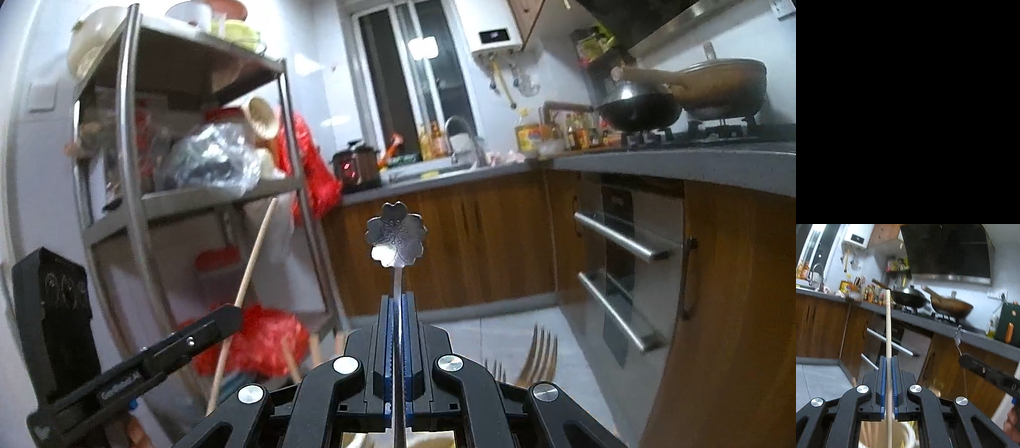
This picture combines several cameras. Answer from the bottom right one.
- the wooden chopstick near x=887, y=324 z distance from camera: 14.8 cm
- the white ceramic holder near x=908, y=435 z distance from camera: 16.4 cm
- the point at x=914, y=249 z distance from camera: 128.1 cm
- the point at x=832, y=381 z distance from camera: 122.7 cm
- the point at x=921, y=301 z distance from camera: 120.0 cm
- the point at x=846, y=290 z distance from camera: 167.3 cm
